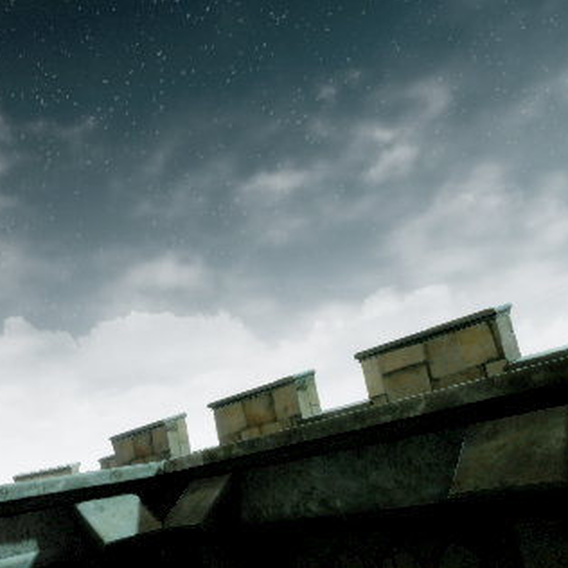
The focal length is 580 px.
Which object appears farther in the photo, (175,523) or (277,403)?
(277,403)

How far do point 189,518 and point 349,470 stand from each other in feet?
5.61

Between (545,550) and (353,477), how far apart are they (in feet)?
5.41

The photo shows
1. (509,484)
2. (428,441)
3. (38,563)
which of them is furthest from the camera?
(38,563)

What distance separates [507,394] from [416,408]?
0.69 m

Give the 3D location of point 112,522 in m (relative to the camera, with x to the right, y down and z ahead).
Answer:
(-1.71, 2.40, 5.37)

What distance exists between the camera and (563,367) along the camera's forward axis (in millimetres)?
3741

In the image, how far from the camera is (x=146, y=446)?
509 inches

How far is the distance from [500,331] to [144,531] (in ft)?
17.5

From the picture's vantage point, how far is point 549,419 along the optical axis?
3.72m

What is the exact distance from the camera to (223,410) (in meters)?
11.3

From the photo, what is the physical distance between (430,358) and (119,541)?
520cm

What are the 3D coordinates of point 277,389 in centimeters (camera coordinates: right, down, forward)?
(-14, 202, 1044)

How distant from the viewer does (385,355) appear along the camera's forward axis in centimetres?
904

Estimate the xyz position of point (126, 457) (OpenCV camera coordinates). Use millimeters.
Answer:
(-3866, 4332, 13430)

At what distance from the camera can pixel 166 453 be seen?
1243cm

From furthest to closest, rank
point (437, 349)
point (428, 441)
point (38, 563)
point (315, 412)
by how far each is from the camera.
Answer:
1. point (315, 412)
2. point (437, 349)
3. point (38, 563)
4. point (428, 441)

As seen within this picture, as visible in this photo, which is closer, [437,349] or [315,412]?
[437,349]

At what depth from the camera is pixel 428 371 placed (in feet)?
28.0

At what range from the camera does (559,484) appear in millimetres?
3218

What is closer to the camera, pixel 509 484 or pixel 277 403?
pixel 509 484

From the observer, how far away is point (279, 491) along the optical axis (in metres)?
5.36

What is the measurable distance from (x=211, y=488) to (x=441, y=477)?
2.43 m
